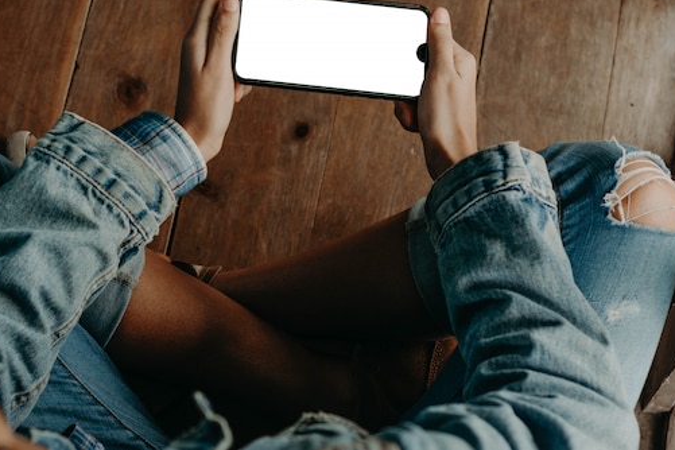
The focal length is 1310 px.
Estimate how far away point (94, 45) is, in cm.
123.6
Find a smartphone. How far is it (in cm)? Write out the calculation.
Pixel: (330, 43)
Edge pixels: (237, 35), (426, 54)
Apparent size = sqrt((426 - 237)^2 + (54 - 35)^2) = 190 px
Physical size: about 15.0 cm
Distance = focal length * physical size / apparent size = 1310 * 15.0 / 190 = 103.4 cm
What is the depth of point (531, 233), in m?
0.824
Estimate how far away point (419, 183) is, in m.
1.185
